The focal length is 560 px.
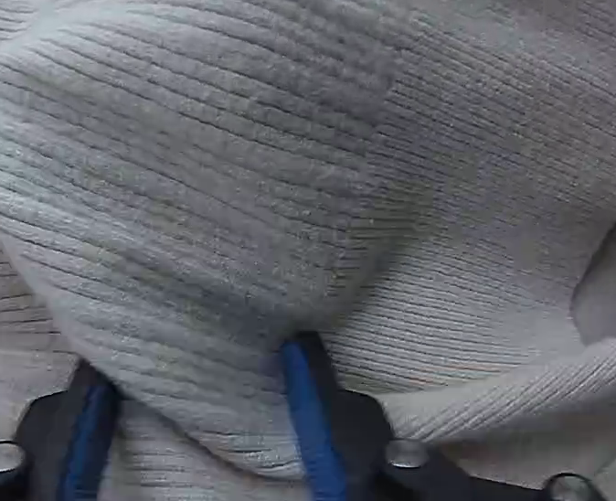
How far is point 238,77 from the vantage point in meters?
0.087

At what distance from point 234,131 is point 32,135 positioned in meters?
0.036

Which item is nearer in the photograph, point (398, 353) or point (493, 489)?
point (493, 489)

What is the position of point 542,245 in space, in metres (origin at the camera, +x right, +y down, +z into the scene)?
(0.056, 0.000, 0.125)

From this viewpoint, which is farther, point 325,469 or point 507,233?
point 507,233

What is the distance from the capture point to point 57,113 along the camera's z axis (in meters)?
0.087

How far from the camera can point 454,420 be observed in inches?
4.16

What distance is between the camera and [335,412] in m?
0.089

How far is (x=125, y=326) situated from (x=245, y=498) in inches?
1.57

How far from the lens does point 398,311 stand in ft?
0.381

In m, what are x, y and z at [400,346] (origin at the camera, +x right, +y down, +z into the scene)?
(0.020, 0.020, 0.115)

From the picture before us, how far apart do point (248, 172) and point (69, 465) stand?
0.055 meters

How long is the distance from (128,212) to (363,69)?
4.8cm

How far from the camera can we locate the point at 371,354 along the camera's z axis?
11.4cm

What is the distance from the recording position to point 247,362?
10.3cm

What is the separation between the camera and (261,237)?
0.322 feet

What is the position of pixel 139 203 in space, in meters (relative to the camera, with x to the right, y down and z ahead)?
(-0.028, -0.008, 0.091)

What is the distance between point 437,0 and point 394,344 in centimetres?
6.9

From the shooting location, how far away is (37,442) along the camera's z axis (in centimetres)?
7.4

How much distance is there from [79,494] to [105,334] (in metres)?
0.030

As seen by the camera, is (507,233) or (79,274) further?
(507,233)
